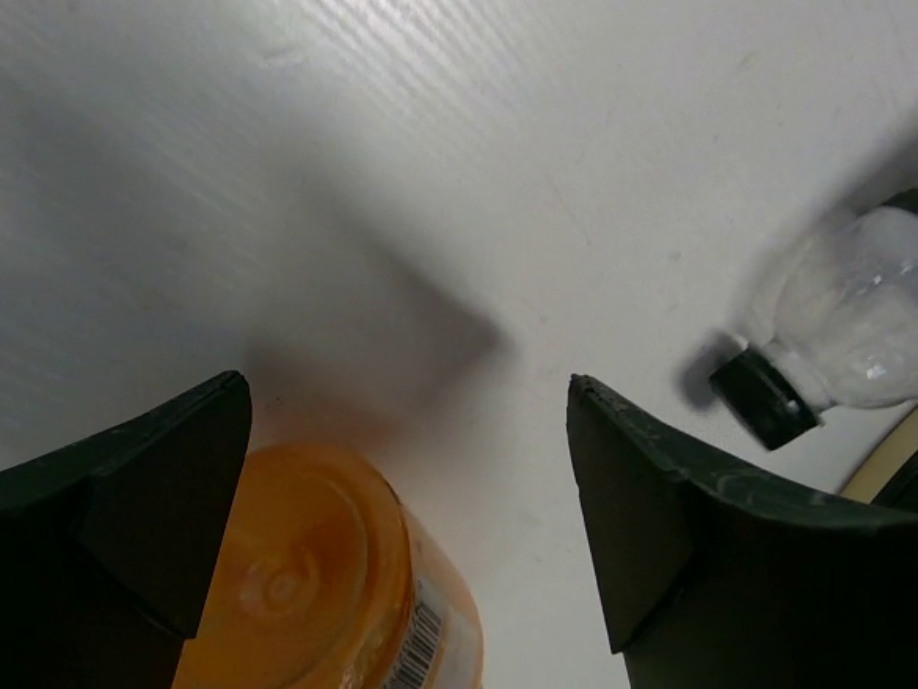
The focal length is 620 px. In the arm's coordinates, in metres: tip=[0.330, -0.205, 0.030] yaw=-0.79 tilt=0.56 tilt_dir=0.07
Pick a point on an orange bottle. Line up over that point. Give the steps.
Orange bottle: pixel (336, 595)
Where the gripper would land: (384, 356)
Offset right in the image: about -0.027 m
Offset up in the image: about -0.027 m
Image right, in the arm's axes = (cos(yaw), sin(yaw)) = (cos(-0.79), sin(-0.79)) = (0.704, -0.710)
Image up, in the arm's axes = (-sin(yaw), cos(yaw)) = (0.710, 0.704)
Move = offset right * image right + offset up * image up = -0.027 * (0.704, -0.710) + (-0.027) * (0.710, 0.704) = (-0.038, 0.000) m
New position = tip + move = (0.330, -0.205) + (-0.038, 0.000) = (0.292, -0.205) m
Length of the move = sqrt((-0.038)^2 + 0.000^2) = 0.038 m
Lined up already (within 0.02 m)? 0.038 >= 0.02, so no
